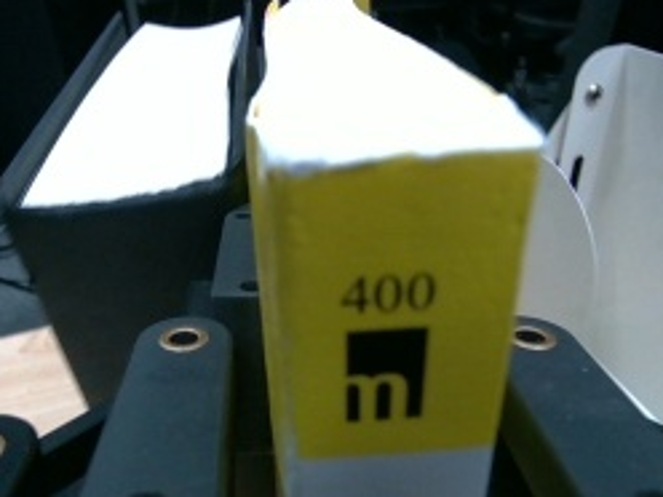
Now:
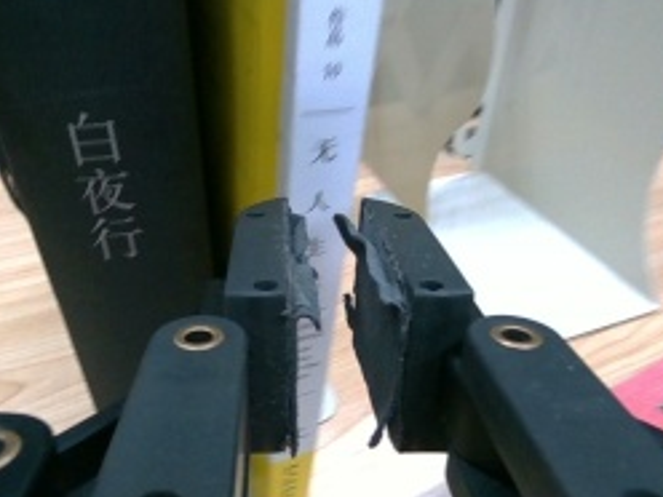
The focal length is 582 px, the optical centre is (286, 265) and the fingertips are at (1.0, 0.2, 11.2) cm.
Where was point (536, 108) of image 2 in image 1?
[619, 272]
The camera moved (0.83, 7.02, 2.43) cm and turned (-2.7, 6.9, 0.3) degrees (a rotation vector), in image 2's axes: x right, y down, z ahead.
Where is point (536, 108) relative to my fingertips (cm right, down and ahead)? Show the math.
Match in image 1: (619, 272)
Lens distortion: small
Without the rotation = (619, 272) rotated by (2.7, -6.9, -0.3) degrees = (532, 243)
Disparity in y = 243 - 108 = 135 px
Pixels from centre = 243 - 265 = -22 px
Depth = (focal length * move down - pixels from centre * move ahead) / disparity = (582 * 7.02 - (-22) * 2.43) / 135 = (4085.64 - (-53.46)) / 135 = 4139.1 / 135 = 30.7 cm
Right of the camera = (x - centre x) * depth / focal length = (536 - 286) * 30.7 / 582 = 13.2 cm
Down from the camera = (y - centre y) * depth / focal length = (108 - 265) * 30.7 / 582 = -8.3 cm
From the fingertips = (right, down, depth) - fingertips = (13.2, -8.3, 30.7) - (1.0, 0.2, 11.2) = (12.2, -8.5, 19.5) cm
If I closed now, would that point be between the fingertips? no
